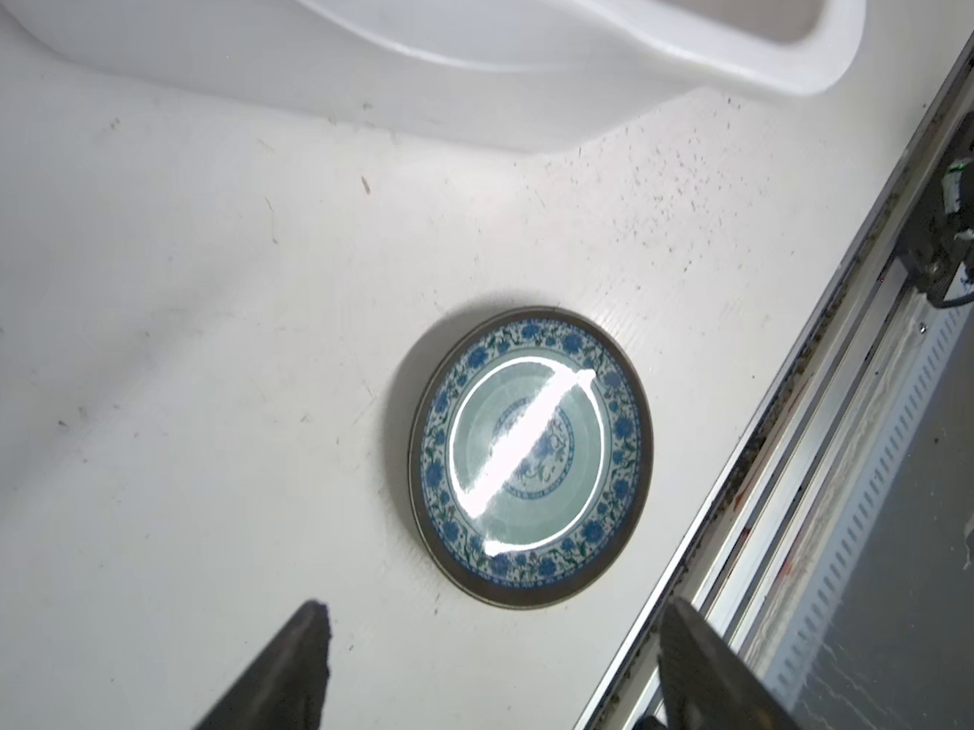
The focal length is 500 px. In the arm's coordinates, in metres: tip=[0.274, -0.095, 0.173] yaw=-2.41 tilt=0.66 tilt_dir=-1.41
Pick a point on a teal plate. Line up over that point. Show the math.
Teal plate: at (533, 430)
Spot straight below the gripper: (360, 474)
Offset right in the image ≈ 0.095 m
Offset up in the image ≈ 0.016 m
Image right, in the arm's axes = (cos(yaw), sin(yaw)) = (cos(-2.41), sin(-2.41)) = (-0.744, -0.668)
Image up, in the arm's axes = (-sin(yaw), cos(yaw)) = (0.668, -0.744)
Move = offset right × image right + offset up × image up = 0.095 × (-0.744, -0.668) + 0.016 × (0.668, -0.744) = (-0.060, -0.075) m
Goal = tip + move = (0.274, -0.095) + (-0.060, -0.075) = (0.214, -0.170) m
Length of the move = √((-0.060)² + (-0.075)²) = 0.096 m
Already lined up (within 0.02 m)? 0.096 ≥ 0.02, so no
